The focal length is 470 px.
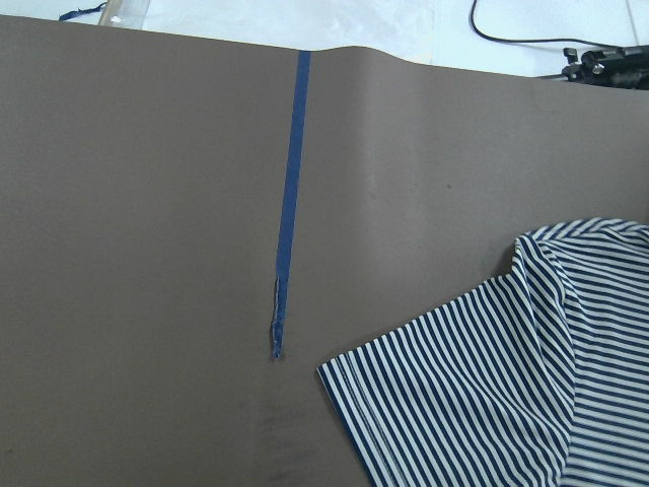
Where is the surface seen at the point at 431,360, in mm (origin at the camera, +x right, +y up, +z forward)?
(65, -70, 289)

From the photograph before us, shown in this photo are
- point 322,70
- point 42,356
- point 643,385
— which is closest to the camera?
point 42,356

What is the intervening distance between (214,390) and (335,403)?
0.230 ft

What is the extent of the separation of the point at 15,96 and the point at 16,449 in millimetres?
240

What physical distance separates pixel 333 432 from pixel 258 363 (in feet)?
0.19

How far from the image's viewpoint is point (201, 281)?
11.67 inches

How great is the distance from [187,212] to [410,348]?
16.9 cm

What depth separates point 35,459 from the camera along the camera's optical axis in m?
0.25

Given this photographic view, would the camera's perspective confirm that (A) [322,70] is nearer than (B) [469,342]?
No

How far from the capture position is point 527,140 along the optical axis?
365 millimetres

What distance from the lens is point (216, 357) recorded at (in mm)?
279

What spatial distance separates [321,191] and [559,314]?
0.575 ft

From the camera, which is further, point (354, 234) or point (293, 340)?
point (354, 234)

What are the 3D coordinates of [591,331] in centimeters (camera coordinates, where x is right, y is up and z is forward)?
(17.3, -5.5, 30.6)

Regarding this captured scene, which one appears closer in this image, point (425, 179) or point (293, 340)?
point (293, 340)

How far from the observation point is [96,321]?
281 mm

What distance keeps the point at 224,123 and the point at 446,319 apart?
0.21 meters

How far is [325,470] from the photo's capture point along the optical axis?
0.26 m

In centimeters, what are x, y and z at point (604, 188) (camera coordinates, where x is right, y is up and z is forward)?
(21.1, 4.4, 35.5)

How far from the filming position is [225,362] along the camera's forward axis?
27.8 centimetres

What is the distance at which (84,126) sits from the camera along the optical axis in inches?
13.10

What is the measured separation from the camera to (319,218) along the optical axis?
12.66 inches

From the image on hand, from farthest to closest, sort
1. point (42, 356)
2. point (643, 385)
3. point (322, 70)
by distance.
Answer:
point (322, 70) → point (643, 385) → point (42, 356)
